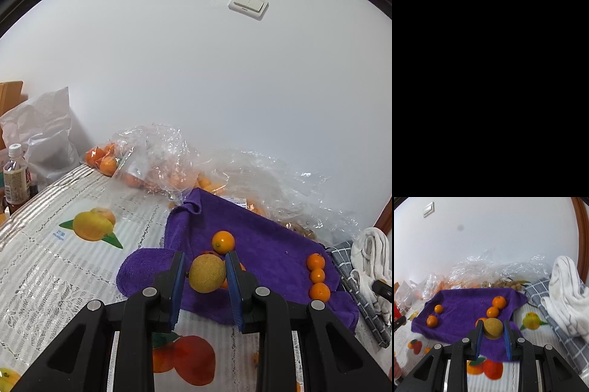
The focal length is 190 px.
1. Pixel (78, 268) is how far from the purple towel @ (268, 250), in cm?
30.3
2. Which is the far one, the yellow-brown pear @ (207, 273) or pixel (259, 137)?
pixel (259, 137)
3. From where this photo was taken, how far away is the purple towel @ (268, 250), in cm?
31.2
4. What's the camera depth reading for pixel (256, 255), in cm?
28.4
